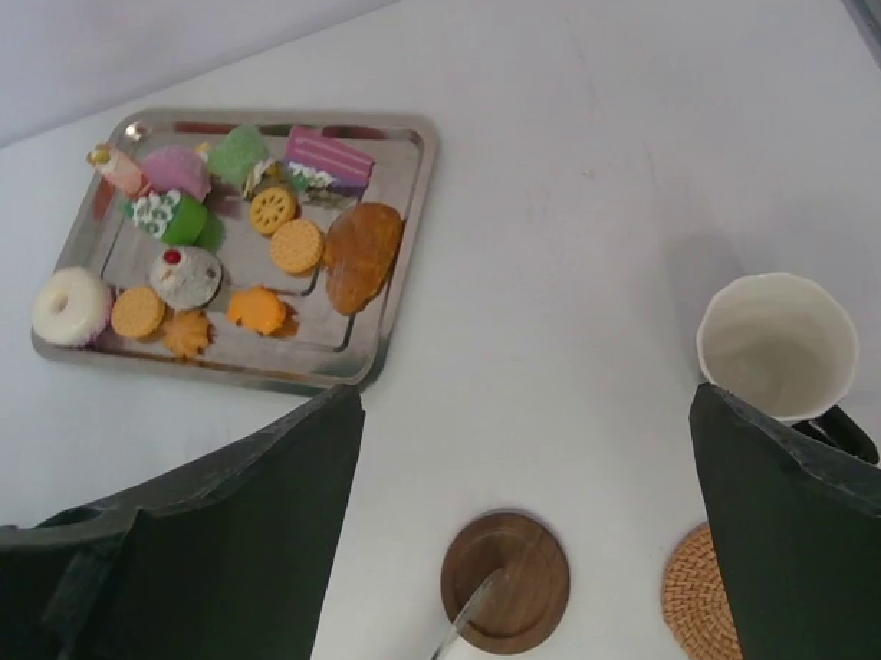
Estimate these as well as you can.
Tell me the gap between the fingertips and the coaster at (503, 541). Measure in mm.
305 mm

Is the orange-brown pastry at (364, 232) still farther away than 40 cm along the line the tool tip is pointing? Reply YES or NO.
NO

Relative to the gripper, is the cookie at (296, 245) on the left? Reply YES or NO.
YES

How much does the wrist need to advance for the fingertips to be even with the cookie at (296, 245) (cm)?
30.2 cm

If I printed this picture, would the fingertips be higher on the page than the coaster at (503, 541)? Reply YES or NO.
YES

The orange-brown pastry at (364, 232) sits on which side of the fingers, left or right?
Left

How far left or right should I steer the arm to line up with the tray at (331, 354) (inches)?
Left 6.3 in

